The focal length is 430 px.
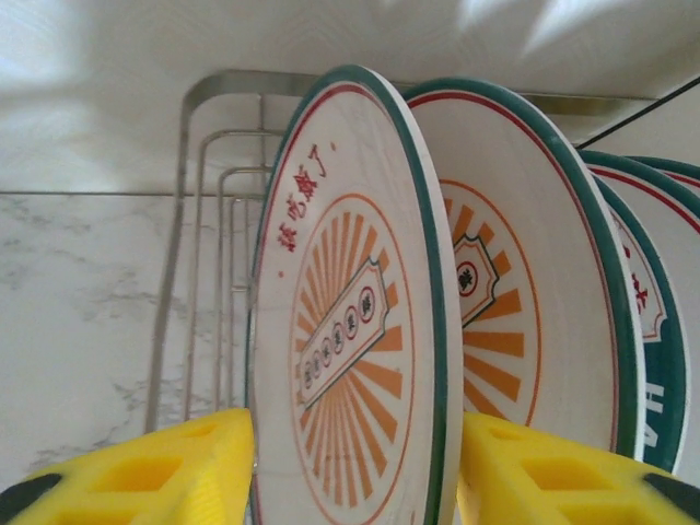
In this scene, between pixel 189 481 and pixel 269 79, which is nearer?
pixel 189 481

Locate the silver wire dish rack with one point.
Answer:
(208, 142)

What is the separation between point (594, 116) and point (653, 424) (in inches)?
7.82

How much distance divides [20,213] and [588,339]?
328 mm

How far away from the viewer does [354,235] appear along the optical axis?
155 mm

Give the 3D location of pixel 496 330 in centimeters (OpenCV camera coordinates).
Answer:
(4.7, 2.1, 13.7)

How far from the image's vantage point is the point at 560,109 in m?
0.249

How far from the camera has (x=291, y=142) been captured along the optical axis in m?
0.198

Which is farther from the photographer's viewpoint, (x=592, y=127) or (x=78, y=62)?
(x=592, y=127)

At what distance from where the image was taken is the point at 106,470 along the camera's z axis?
0.066m

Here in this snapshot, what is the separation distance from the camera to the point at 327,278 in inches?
7.15

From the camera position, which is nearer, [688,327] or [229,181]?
[688,327]

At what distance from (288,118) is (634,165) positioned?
0.165 m

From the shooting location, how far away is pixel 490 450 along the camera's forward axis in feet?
0.236

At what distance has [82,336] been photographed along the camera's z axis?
0.841ft

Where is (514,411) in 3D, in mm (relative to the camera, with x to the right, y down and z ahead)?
(49, 43, 126)

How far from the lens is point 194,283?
10.83 inches

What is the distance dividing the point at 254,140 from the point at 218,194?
0.046 metres
